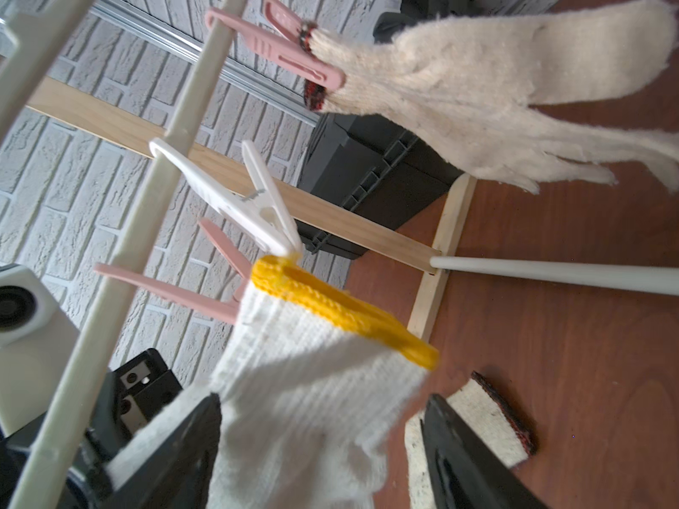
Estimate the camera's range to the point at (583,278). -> About 20.2 cm
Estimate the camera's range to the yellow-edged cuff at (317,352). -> About 8.9 cm
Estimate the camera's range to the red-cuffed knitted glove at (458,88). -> About 13.3 cm
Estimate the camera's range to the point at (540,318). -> About 23.3 cm
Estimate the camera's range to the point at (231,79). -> About 64.7 cm
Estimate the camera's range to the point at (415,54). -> About 12.7 cm
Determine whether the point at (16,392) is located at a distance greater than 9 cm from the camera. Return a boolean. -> True
